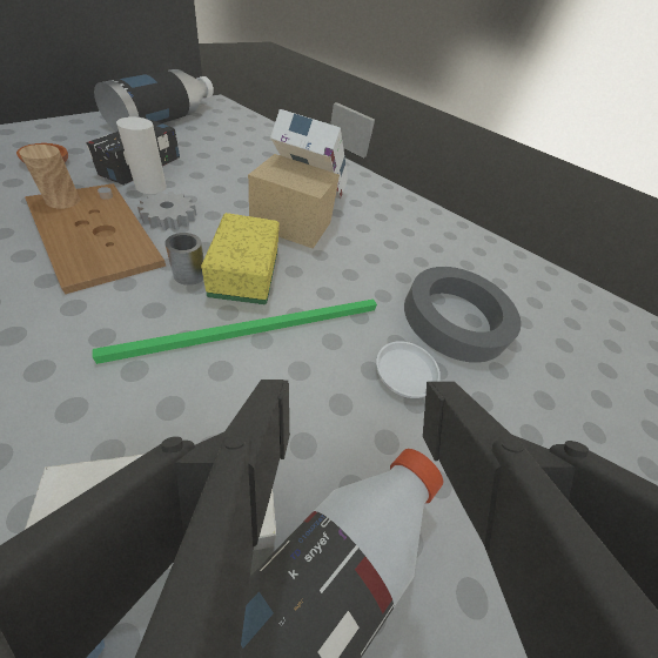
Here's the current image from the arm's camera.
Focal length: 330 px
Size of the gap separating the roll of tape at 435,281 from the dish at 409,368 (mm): 16
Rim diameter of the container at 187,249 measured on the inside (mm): 23
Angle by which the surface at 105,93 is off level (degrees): 90
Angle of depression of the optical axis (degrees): 49
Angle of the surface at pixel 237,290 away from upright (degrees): 2
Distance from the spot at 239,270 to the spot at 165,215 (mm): 145
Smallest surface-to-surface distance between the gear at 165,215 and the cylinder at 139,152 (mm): 22
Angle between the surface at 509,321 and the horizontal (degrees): 1
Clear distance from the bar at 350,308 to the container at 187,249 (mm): 65
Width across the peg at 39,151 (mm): 31
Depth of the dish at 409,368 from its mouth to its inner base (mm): 7
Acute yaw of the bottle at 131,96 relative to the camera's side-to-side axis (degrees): 63
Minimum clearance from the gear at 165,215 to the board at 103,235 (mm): 5
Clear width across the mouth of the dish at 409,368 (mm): 53
